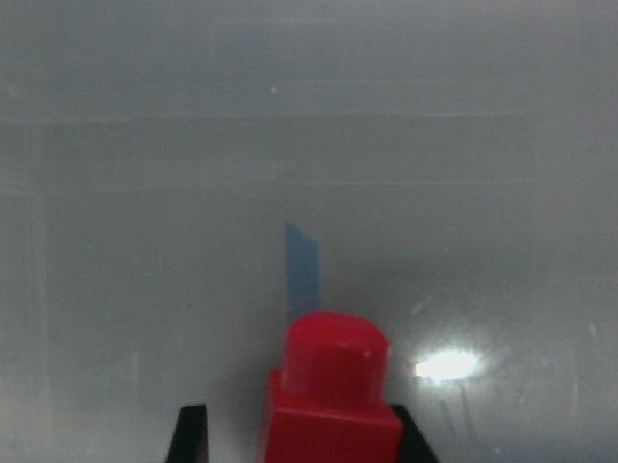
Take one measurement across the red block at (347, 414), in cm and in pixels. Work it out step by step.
True span ≈ 3.2 cm
Opposite edges: (267, 411), (397, 417)
Span in pixels = √((397 - 267)² + (417 - 411)²) = 130 px
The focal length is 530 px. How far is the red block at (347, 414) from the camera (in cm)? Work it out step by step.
Depth = focal length × true span / span in pixels = 530 × 3.2 / 130 = 13.0 cm
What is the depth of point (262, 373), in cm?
16.2
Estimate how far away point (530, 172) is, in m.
0.16
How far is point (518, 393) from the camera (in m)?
0.16
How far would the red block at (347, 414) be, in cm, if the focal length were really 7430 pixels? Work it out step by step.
Depth = focal length × true span / span in pixels = 7430 × 3.2 / 130 = 182.9 cm
